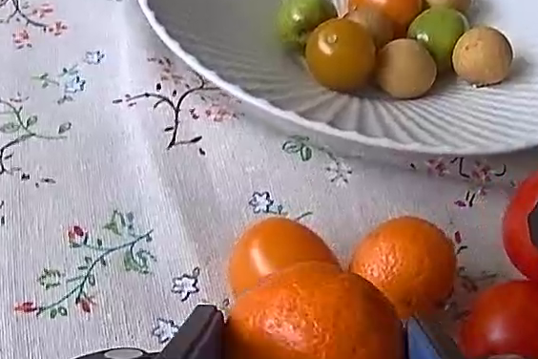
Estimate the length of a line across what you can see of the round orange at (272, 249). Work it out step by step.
True span ≈ 2.8 cm
Endpoints: (227, 264), (318, 235)
Apparent span = √((318 - 227)² + (264 - 235)²) = 96 px
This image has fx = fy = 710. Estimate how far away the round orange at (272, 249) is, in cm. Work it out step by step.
Depth = focal length · true span / apparent span = 710 · 2.8 / 96 = 20.7 cm
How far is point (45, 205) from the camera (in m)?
0.232
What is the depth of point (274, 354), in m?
0.139
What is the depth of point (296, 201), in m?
0.255
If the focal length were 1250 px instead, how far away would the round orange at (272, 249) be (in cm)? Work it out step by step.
Depth = focal length · true span / apparent span = 1250 · 2.8 / 96 = 36.5 cm
